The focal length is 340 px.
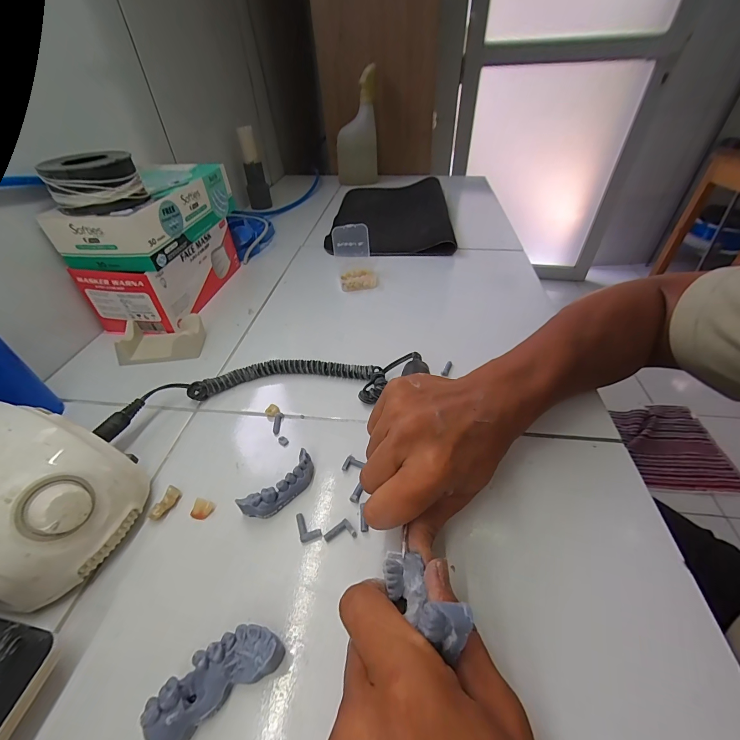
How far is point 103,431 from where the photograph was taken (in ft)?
0.933

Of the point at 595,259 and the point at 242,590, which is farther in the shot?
the point at 595,259

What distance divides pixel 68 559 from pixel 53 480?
0.051 meters

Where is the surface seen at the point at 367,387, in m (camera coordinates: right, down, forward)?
(-0.003, 0.018, 0.348)

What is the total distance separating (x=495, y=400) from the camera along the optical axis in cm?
25.0

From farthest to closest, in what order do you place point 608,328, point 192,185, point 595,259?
point 595,259 → point 192,185 → point 608,328

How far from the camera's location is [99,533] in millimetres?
229

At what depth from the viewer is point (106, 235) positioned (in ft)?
1.139

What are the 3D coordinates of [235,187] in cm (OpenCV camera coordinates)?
(-29.2, -39.8, 74.0)

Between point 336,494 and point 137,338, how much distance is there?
0.309 m

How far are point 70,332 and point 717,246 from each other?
2406 millimetres

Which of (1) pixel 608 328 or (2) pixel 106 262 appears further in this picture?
(2) pixel 106 262

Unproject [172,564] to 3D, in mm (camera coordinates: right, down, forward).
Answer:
(-138, 136, 239)

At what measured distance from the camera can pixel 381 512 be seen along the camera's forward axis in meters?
0.211

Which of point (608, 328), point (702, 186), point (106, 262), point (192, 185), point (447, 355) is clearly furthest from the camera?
point (702, 186)

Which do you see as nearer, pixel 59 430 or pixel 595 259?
pixel 59 430

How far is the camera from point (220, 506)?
0.880ft

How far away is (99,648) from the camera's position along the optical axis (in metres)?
0.202

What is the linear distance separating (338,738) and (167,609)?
146mm

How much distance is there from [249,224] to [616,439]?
24.09 inches

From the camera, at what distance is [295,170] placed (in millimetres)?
955

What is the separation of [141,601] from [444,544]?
0.670 ft

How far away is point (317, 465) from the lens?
0.293m
